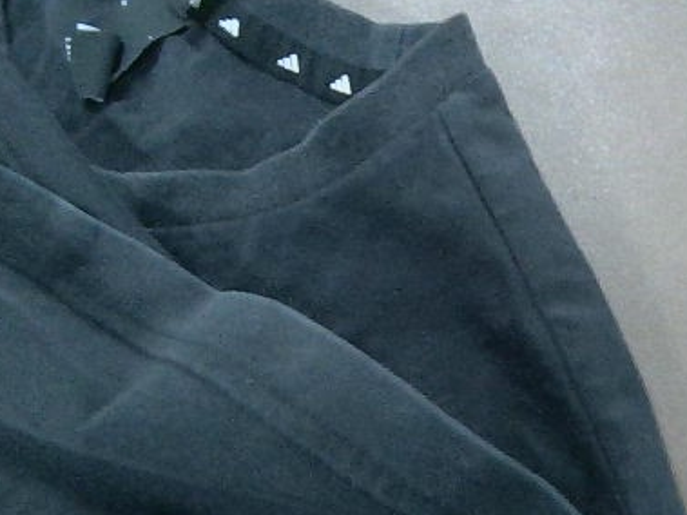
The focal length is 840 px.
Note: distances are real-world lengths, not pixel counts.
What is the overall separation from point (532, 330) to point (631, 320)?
0.071 ft

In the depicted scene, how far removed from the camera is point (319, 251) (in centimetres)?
20.6

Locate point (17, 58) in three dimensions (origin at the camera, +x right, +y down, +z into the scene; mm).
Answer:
(-101, -61, 277)

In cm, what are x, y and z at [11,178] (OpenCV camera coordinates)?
(-9.0, -2.1, 24.2)

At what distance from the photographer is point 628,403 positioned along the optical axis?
0.162 m

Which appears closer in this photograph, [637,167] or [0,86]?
[637,167]

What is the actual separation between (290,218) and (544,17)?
81 mm

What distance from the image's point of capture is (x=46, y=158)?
24.3 centimetres

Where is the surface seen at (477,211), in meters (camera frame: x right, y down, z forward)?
(0.030, -0.010, 0.188)

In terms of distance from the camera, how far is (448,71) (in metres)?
0.200

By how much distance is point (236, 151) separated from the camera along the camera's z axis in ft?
0.751

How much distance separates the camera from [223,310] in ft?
0.616

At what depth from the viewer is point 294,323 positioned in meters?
0.179

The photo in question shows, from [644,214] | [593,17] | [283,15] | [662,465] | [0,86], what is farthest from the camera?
[0,86]

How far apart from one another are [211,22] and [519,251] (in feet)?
0.385

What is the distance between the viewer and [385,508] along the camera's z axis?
0.165 m

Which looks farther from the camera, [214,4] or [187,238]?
[214,4]

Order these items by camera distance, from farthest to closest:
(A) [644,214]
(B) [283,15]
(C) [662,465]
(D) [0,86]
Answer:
(D) [0,86] → (B) [283,15] → (A) [644,214] → (C) [662,465]

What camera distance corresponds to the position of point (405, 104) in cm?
20.2

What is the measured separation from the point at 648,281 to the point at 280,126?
10.4 cm

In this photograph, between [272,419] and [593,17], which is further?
[593,17]

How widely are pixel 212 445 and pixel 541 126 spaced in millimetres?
105
